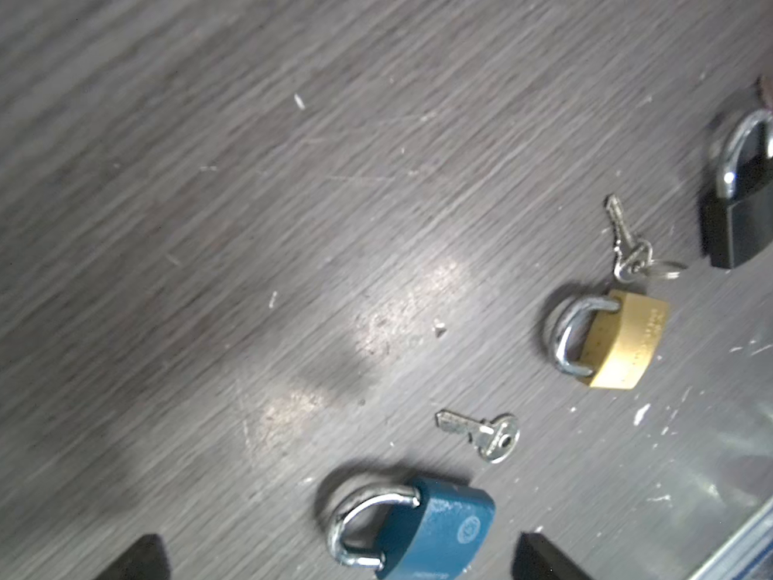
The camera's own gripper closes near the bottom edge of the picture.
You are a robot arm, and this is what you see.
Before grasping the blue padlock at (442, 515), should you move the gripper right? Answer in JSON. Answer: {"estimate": true}
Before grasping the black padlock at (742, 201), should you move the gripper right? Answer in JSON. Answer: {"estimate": true}
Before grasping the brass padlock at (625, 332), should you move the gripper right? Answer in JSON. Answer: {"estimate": true}
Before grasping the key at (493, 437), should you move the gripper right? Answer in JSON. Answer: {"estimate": true}
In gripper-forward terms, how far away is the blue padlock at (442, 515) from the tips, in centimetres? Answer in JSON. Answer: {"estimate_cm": 3}
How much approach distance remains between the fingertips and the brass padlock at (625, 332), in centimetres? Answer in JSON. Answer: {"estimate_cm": 6}
